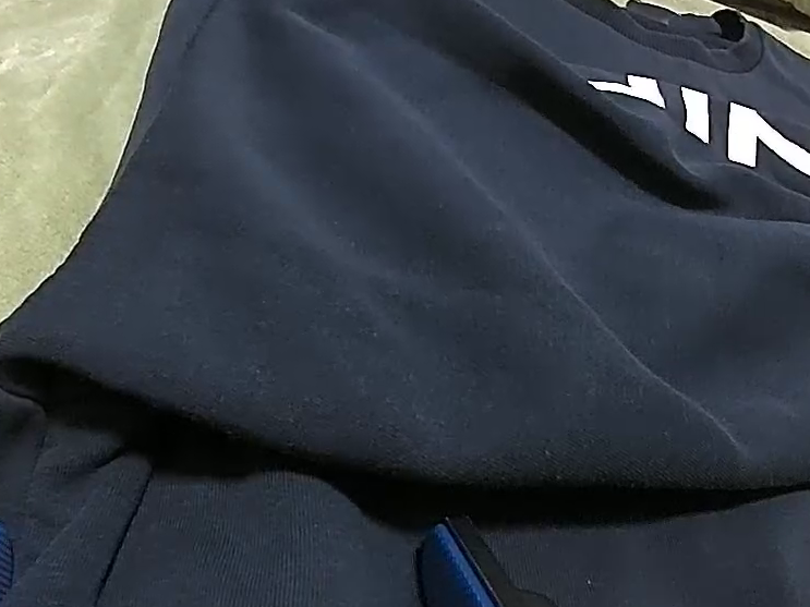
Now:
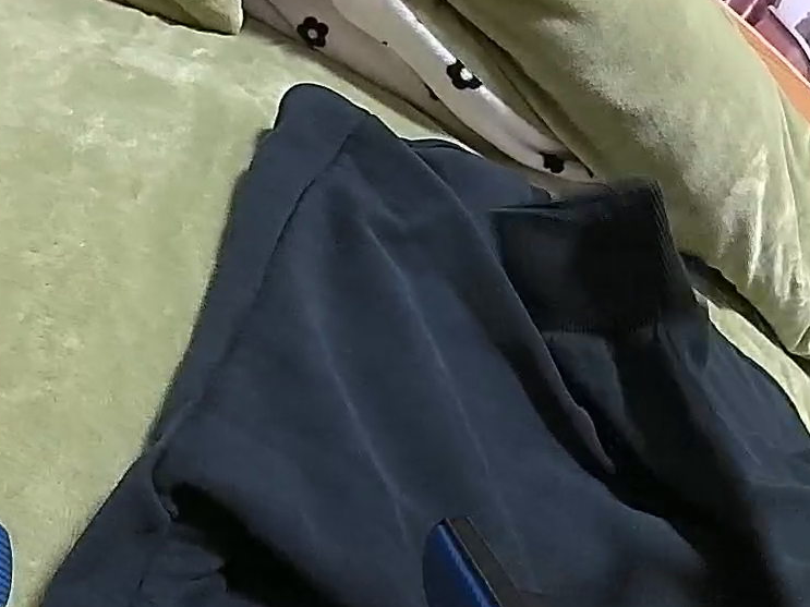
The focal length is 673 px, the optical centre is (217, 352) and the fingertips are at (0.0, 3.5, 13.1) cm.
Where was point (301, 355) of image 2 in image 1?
[229, 162]
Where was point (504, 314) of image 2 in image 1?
[494, 45]
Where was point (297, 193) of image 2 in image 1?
[202, 13]
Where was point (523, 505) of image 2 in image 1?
[579, 244]
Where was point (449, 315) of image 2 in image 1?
[421, 67]
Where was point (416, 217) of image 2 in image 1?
out of view
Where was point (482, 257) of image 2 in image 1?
out of view
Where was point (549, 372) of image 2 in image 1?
[579, 88]
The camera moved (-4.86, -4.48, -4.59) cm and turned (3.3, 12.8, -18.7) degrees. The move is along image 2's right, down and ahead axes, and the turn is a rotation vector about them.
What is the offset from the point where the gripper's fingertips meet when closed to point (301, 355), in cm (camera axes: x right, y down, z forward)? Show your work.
In image 1: (229, 162)
Lens distortion: small
Corrected for the turn = (229, 162) rotated by (-3.3, -12.8, 18.7) degrees = (135, 190)
Parallax in x = 135 - 301 = -166 px
Pixels from centre = 135 - 217 = -82 px
Depth = (focal length * move right - pixels from centre * move ahead) / parallax = (673 * (-4.86) - (-82) * (-4.59)) / (-166) = (-3270.78 - 376.38) / (-166) = -3647.16 / (-166) = 22.0 cm
Right of the camera = (x - centre x) * depth / focal length = (301 - 217) * 22.0 / 673 = 2.7 cm
Down from the camera = (y - centre y) * depth / focal length = (355 - 352) * 22.0 / 673 = 0.1 cm
Offset = (right, down, depth) - fingertips = (2.7, 0.1, 22.0) - (0.0, 3.5, 13.1) = (2.7, -3.4, 8.9) cm
Would the fingertips close on that exact spot? no
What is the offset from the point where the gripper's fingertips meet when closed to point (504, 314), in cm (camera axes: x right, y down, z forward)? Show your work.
In image 1: (494, 45)
Lens distortion: too large to triangulate
Depth ≈ 24.8 cm
Right of the camera ≈ 11.3 cm
Down from the camera ≈ -1.5 cm
Offset = (right, down, depth) - fingertips = (11.3, -1.5, 24.8) - (0.0, 3.5, 13.1) = (11.3, -5.0, 11.7) cm
Would the fingertips close on that exact spot? no
